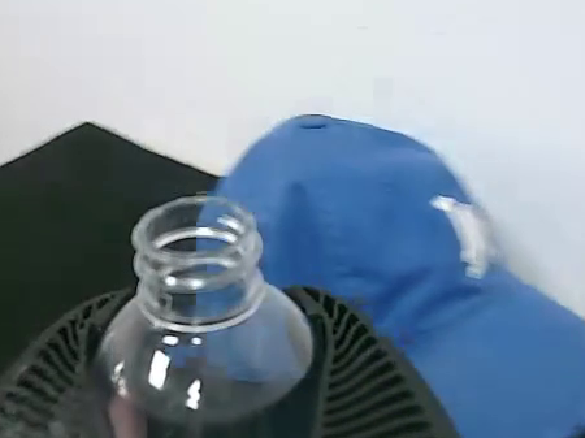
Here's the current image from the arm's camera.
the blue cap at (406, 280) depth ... 0.322 metres.
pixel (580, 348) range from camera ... 0.339 metres.
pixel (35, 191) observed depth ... 0.451 metres.
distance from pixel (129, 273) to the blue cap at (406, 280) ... 0.179 metres.
